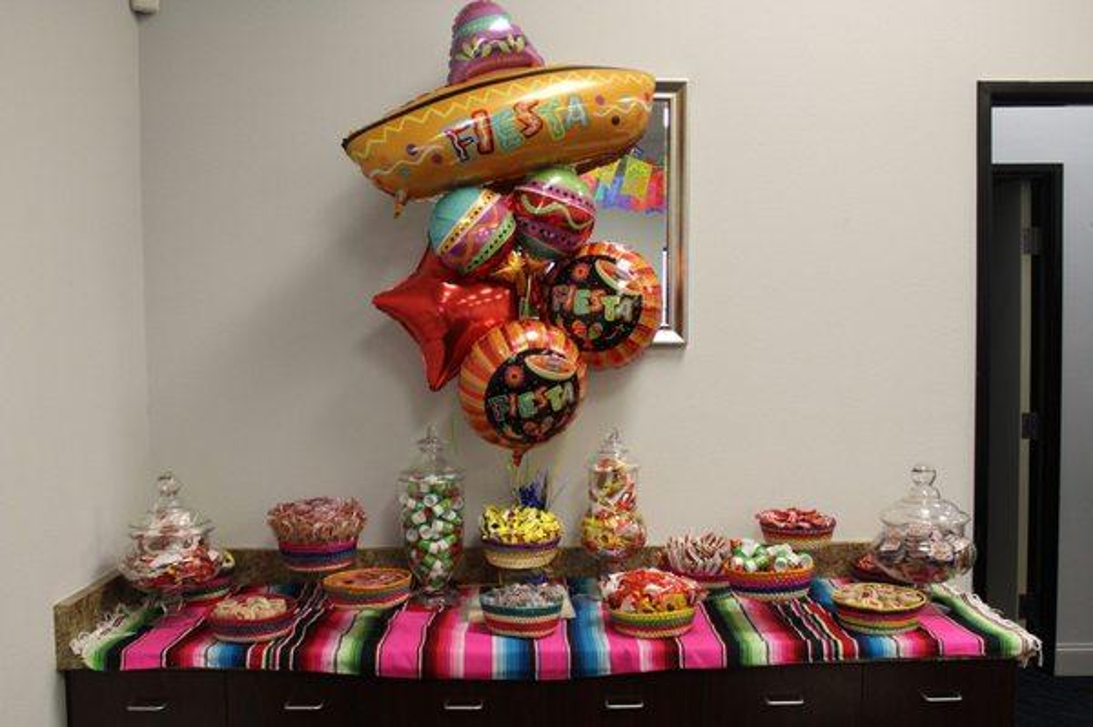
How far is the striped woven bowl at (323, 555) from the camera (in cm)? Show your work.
Endpoints: (281, 558), (357, 554)
Actual size ≈ 18.0 cm
Apparent size = sqrt((357 - 281)^2 + (558 - 554)^2) = 76 px
Focal length ≈ 940 px
Distance from the camera = focal length * actual size / apparent size = 940 * 18.0 / 76 = 222.6 cm
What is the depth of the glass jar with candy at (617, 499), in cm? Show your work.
Endpoints: (607, 436), (626, 562)
Actual size ≈ 30.8 cm
Apparent size = sqrt((626 - 607)^2 + (562 - 436)^2) = 127 px
Distance from the camera = focal length * actual size / apparent size = 940 * 30.8 / 127 = 228.0 cm
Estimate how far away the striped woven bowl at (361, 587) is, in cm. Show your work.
Endpoints: (322, 589), (412, 586)
Actual size ≈ 20.4 cm
Apparent size = sqrt((412 - 322)^2 + (589 - 586)^2) = 90 px
Distance from the camera = focal length * actual size / apparent size = 940 * 20.4 / 90 = 213.1 cm
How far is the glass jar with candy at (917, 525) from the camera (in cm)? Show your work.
Endpoints: (923, 465), (923, 586)
Actual size ≈ 28.0 cm
Apparent size = 586 - 465 = 121 px
Distance from the camera = focal length * actual size / apparent size = 940 * 28.0 / 121 = 217.5 cm
